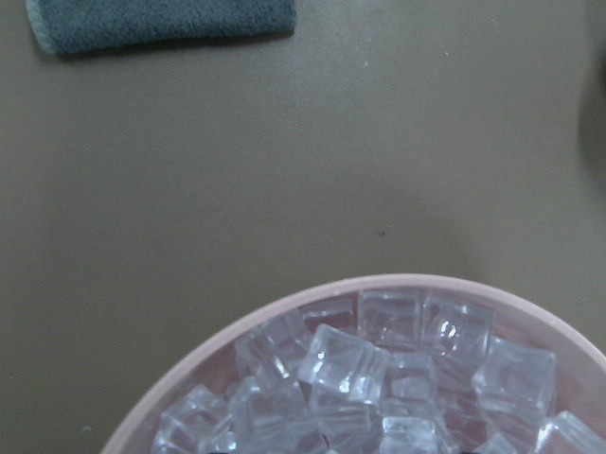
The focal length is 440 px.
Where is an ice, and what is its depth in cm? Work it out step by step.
Location: (342, 363)
Opposite edges: (308, 350), (381, 380)
Size in pixels = sqrt((381 - 308)^2 + (380 - 350)^2) = 79 px
Real size ≈ 3.0 cm
Distance from the camera = focal length * real size / size in pixels = 440 * 3.0 / 79 = 16.7 cm
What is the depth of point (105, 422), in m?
0.212
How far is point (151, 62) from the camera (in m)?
0.216
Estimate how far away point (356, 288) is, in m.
0.183
